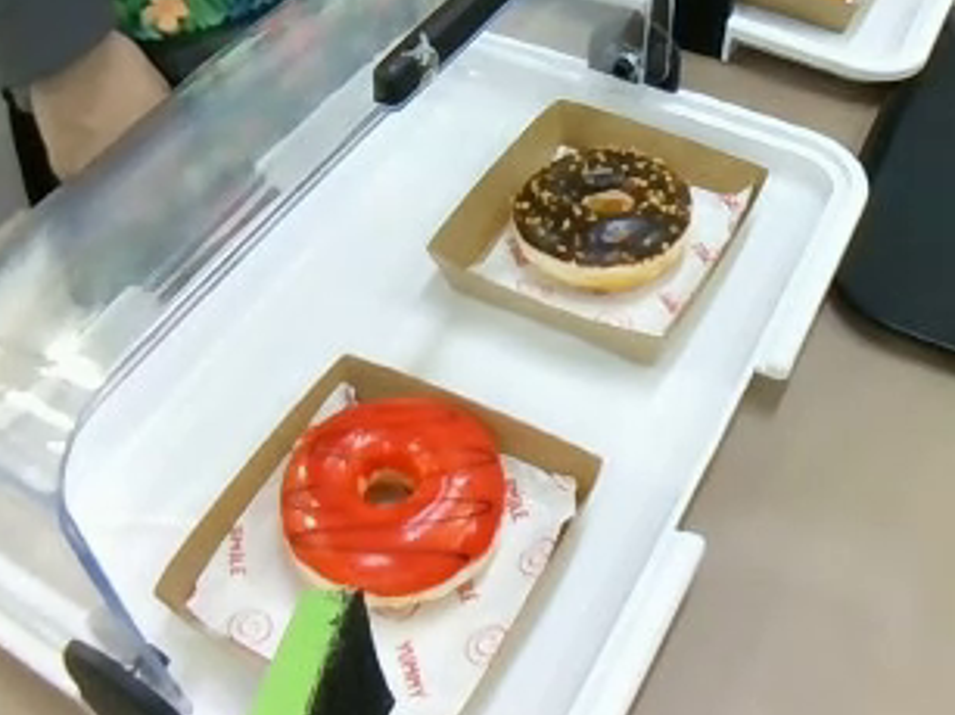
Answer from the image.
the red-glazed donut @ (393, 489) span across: 93mm
